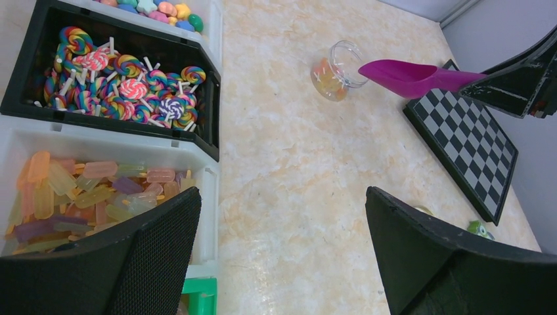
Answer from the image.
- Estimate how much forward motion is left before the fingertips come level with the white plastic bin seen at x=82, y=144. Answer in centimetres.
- 7.8 cm along the approach axis.
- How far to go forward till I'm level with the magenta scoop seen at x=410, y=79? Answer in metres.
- 0.283 m in the pointing direction.
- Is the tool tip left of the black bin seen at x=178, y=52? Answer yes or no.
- no
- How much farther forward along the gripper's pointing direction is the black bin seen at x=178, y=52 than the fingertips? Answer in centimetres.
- The black bin seen at x=178, y=52: 20.7 cm.
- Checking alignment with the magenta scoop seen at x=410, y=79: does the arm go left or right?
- Right.
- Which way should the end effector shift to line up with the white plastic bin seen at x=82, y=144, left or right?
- I'd say left.
